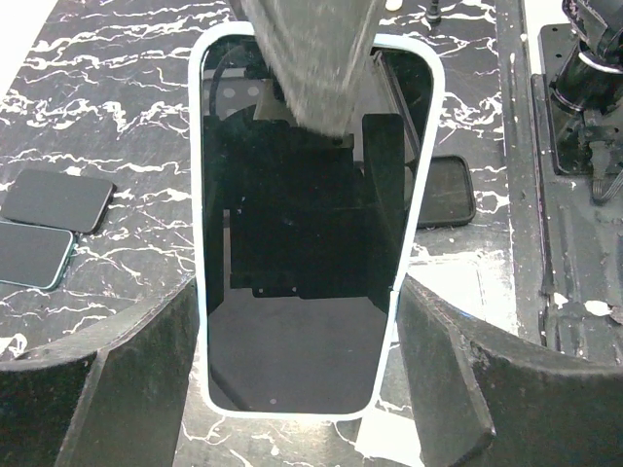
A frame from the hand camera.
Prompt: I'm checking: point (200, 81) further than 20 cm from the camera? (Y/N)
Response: N.

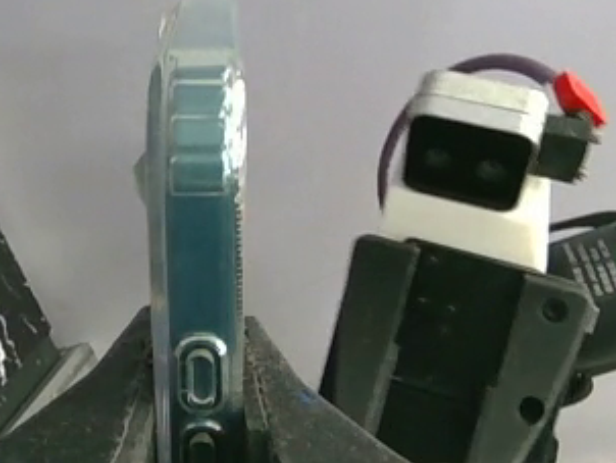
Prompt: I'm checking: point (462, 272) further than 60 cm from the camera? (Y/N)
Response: N.

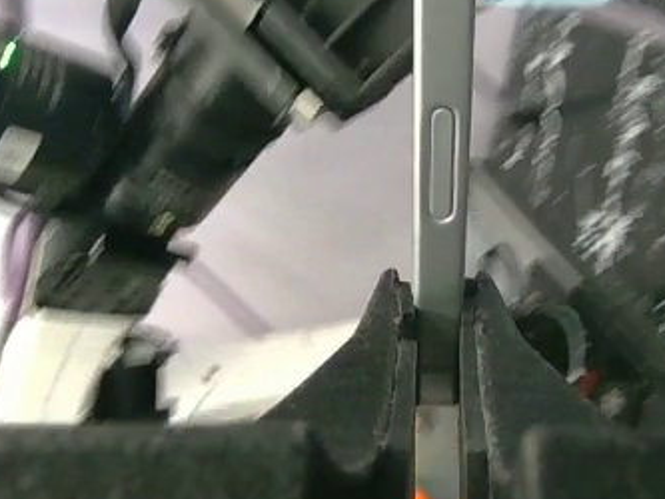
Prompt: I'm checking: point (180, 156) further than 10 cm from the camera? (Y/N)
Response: Y.

